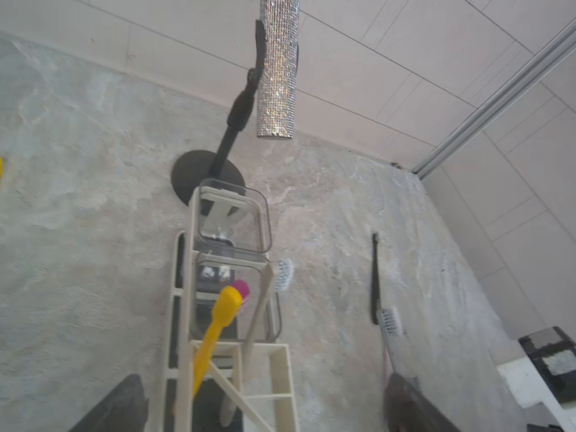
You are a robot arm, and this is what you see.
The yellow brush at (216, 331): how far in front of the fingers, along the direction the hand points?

Approx. 0.067 metres.

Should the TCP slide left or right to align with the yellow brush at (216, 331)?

Left.

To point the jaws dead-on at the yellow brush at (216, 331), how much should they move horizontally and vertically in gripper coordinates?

Left by 0.030 metres, then down by 0.051 metres.

